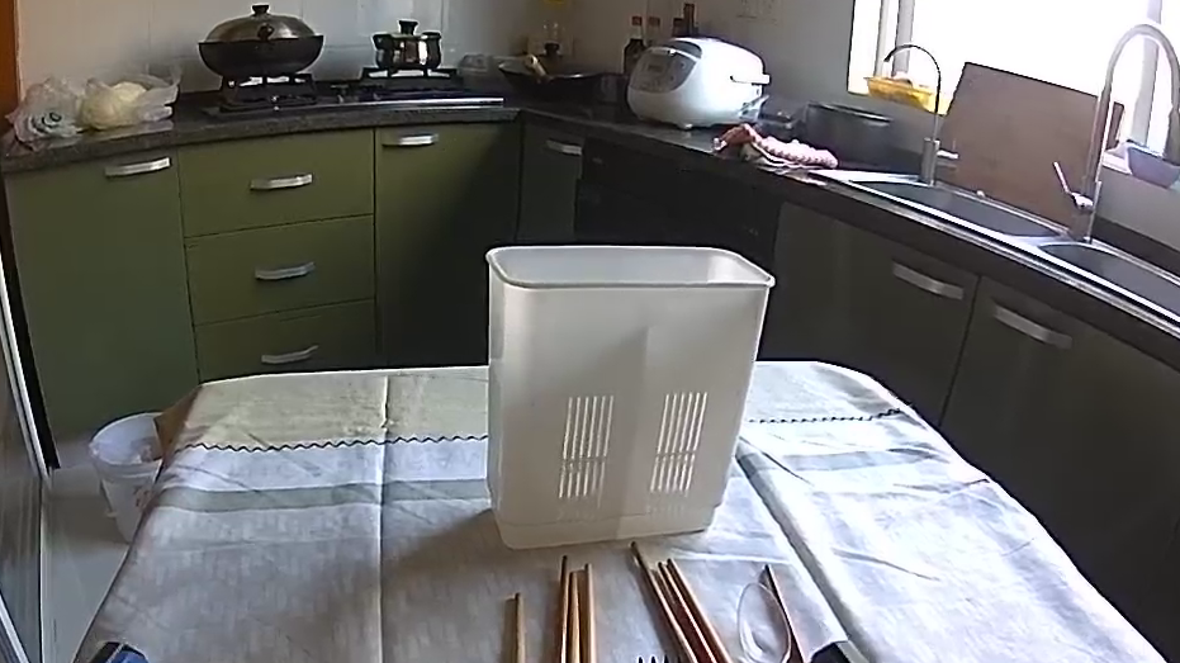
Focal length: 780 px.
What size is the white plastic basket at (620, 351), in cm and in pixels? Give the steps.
True size ≈ 16.3 cm
Edges: (629, 246), (629, 536)
Size in the image = 536 − 246 = 290 px
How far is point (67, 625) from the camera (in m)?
1.296
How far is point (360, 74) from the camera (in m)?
2.074
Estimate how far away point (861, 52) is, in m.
1.525
